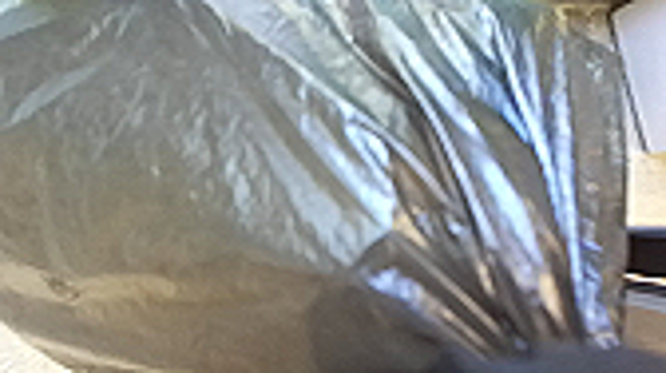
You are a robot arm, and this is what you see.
(1) How far off is the surface at <374, 25> from whoever took this picture? Don't use digits.
Solution: Thirteen centimetres
(2) Distance between the surface at <374, 25> and the surface at <414, 117> please
Don't use digits.
Solution: Four centimetres
(3) How much is the distance from the surface at <537, 128> to the surface at <382, 73>? Don't use digits.
Solution: Six centimetres
